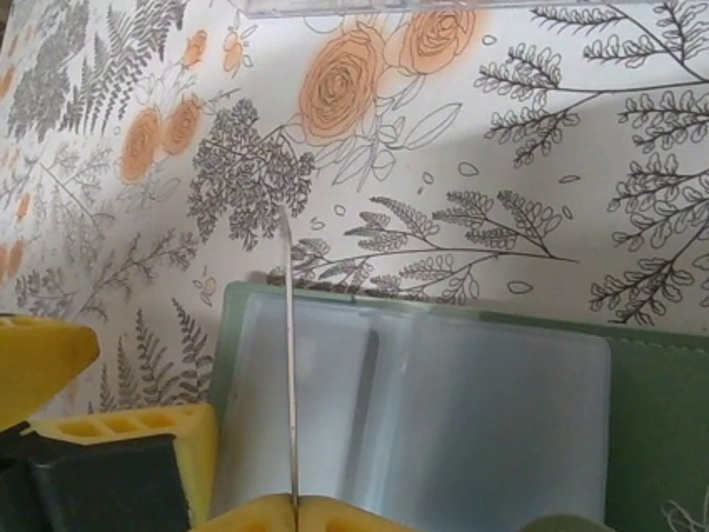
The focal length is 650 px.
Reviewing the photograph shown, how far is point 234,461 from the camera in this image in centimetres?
20.9

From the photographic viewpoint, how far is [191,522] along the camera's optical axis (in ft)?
0.588

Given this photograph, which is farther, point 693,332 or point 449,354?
point 449,354

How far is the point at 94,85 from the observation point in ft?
1.302

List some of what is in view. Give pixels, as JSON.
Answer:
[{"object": "credit card", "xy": [291, 364]}]

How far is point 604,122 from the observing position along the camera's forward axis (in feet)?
0.504

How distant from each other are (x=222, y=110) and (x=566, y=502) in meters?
0.207

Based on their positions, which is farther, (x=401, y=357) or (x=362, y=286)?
(x=362, y=286)

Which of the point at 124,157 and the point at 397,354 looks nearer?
the point at 397,354

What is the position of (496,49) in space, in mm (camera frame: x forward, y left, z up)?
(180, -38, 58)

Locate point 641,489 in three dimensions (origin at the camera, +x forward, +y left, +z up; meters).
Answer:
(0.129, -0.054, -0.043)

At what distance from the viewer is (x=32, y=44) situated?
1.729 feet

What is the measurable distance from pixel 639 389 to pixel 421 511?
5.7 cm

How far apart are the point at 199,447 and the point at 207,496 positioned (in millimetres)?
16

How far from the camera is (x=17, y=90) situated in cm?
53.1

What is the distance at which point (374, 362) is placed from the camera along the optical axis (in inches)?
6.91

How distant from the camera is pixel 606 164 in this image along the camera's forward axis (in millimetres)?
151

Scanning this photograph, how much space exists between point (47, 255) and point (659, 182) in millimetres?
357
